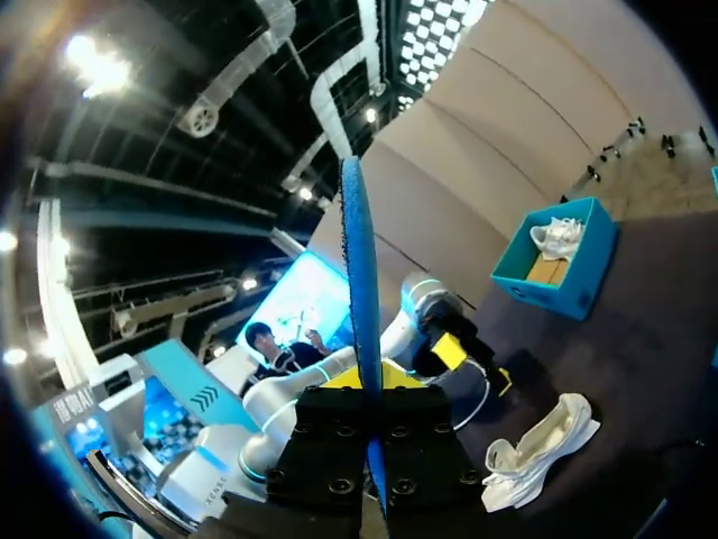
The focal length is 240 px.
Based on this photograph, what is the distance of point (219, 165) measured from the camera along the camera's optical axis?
3.272 m

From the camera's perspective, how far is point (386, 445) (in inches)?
2.41

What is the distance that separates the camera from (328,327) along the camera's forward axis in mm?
1942

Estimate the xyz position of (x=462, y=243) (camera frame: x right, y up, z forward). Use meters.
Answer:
(0.738, 0.280, 1.877)

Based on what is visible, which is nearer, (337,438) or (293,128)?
(337,438)

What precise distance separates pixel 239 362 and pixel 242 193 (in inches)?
135.38

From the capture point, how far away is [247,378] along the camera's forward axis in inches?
95.23

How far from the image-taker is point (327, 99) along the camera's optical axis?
3811 mm

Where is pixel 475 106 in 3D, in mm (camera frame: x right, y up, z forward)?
(952, 1617, 1664)

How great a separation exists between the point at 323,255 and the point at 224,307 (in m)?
4.821

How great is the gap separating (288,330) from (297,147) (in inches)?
175.80

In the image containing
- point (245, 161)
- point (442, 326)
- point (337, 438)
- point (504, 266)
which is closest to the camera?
point (337, 438)

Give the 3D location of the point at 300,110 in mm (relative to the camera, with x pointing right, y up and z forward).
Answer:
(-1518, 3368, 3764)

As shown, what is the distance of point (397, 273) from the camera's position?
2081 millimetres

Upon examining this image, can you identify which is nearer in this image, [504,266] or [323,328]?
[504,266]

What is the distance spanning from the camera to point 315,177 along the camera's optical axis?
18.628ft

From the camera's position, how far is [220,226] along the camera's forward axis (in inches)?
162.02

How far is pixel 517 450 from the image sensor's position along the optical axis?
274 mm

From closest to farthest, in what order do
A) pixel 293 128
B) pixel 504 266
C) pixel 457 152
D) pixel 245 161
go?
pixel 504 266, pixel 457 152, pixel 245 161, pixel 293 128

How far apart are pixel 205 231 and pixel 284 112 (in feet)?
9.171

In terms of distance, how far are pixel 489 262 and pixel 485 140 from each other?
119.5 cm

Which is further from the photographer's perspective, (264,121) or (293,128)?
(293,128)

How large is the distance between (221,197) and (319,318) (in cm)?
376.5
